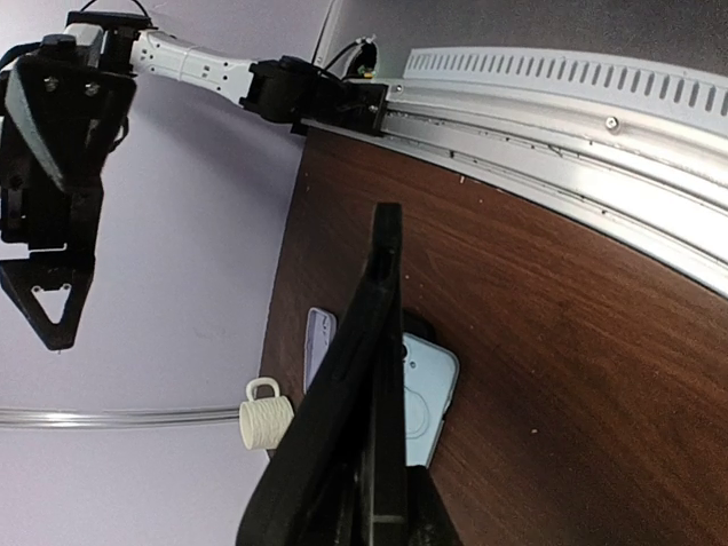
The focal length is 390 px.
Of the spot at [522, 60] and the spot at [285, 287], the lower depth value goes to the spot at [522, 60].
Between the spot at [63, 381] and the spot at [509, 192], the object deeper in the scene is the spot at [63, 381].
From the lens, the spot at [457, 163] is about 351 millimeters away.
